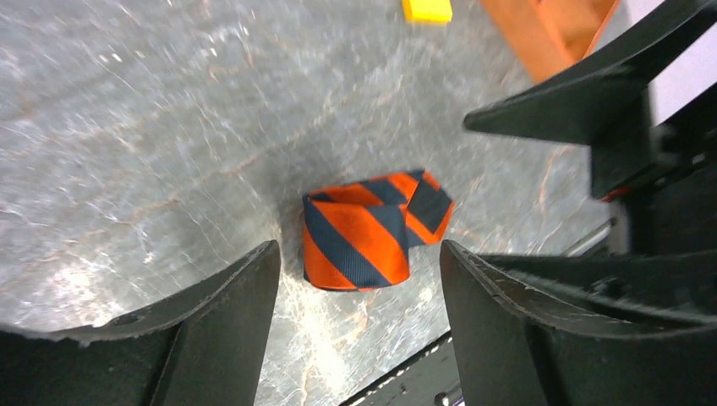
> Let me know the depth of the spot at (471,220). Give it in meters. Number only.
0.372
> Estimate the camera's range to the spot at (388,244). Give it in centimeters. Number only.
24.9
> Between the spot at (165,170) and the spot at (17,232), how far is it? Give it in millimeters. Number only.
83
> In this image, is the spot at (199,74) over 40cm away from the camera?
no
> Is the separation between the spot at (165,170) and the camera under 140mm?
no
